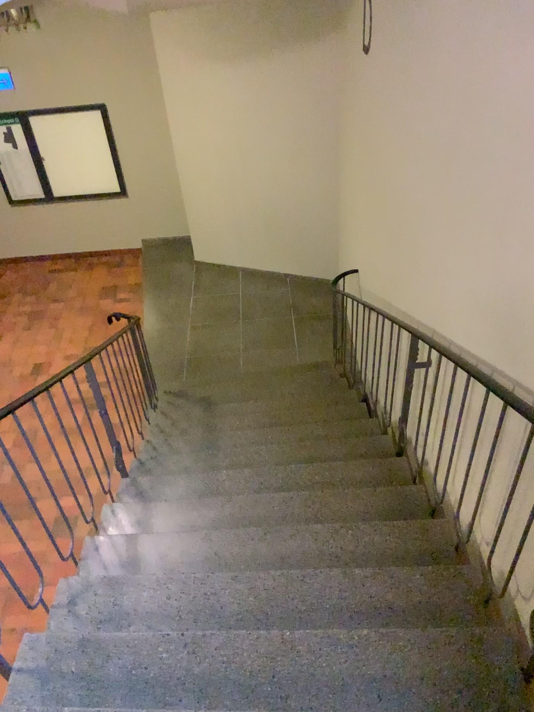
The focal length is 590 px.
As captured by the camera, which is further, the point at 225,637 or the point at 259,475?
the point at 259,475

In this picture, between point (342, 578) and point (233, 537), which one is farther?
point (233, 537)

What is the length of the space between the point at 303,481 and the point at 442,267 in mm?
1333

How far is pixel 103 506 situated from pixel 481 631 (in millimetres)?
1839

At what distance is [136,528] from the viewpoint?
2.77 metres

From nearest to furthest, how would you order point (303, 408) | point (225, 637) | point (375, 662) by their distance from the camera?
1. point (375, 662)
2. point (225, 637)
3. point (303, 408)

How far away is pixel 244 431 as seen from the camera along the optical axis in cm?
404

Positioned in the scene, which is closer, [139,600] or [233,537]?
[139,600]

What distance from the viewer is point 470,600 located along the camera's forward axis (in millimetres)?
2072

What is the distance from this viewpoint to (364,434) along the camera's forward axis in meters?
3.79

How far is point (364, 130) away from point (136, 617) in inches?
143

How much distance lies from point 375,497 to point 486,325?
114 cm

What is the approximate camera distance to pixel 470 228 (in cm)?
228

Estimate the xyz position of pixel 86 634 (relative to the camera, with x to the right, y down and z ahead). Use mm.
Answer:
(-625, 995, 2057)

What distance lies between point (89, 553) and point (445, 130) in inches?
93.2

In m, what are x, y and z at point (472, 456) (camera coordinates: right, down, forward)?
(0.81, 0.42, 2.31)

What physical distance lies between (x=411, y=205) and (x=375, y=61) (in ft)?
4.31

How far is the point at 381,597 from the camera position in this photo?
2176 millimetres

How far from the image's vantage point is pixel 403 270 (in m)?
3.44

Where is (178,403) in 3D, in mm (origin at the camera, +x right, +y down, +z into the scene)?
(-709, 443, 4773)

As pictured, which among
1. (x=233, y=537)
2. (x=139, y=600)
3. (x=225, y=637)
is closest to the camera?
(x=225, y=637)

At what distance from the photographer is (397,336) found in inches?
139

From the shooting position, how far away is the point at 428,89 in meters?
2.69
